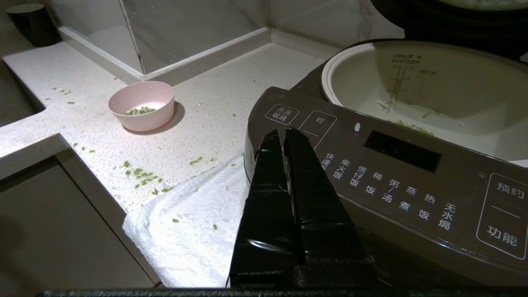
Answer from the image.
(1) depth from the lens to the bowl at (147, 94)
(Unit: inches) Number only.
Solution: 21.5
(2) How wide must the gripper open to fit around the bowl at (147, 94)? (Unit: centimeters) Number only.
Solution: 12.2
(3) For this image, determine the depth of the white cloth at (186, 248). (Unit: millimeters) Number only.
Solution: 321
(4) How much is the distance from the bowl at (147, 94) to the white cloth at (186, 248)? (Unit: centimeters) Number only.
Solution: 35.9
